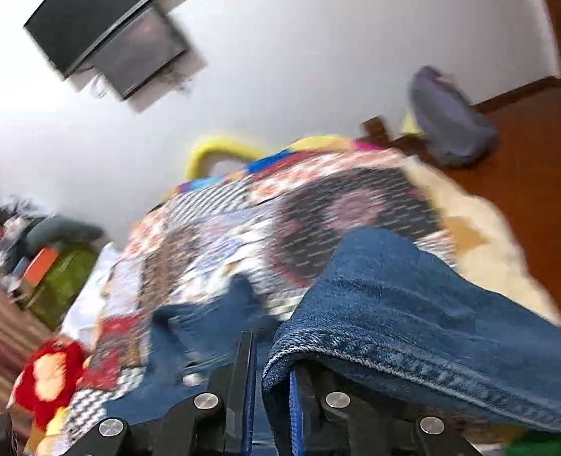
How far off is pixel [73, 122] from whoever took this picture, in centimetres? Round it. That's 133 centimetres.
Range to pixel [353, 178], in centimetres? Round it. It's 53 centimetres away.
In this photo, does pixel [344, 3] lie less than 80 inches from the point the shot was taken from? yes
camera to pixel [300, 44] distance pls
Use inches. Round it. Somewhere near 49 inches.
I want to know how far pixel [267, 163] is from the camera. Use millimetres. The camera is 777 millimetres from pixel [267, 163].
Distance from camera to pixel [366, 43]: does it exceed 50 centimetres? yes
